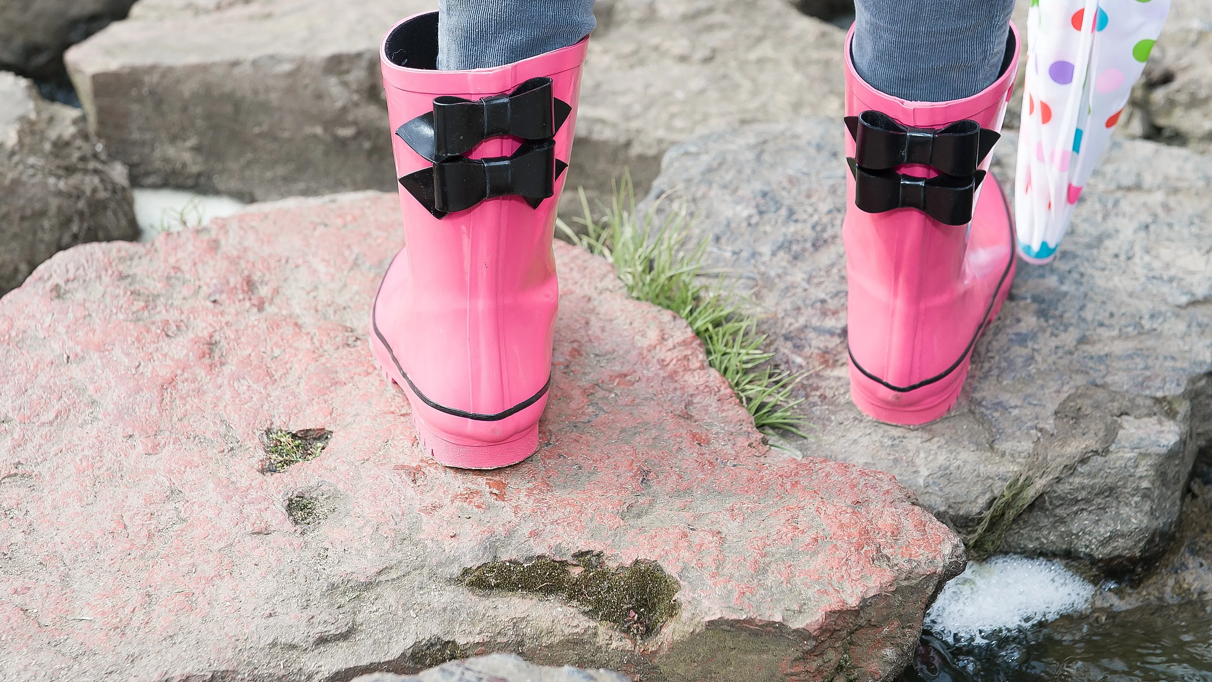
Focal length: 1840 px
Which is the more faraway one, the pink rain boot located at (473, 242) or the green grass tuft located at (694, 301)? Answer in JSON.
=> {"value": "green grass tuft"}
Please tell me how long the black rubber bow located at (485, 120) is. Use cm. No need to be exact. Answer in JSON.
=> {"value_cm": 8}
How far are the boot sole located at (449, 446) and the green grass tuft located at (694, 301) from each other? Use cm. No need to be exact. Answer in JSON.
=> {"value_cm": 26}
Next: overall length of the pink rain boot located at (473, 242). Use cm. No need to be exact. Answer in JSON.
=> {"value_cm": 24}
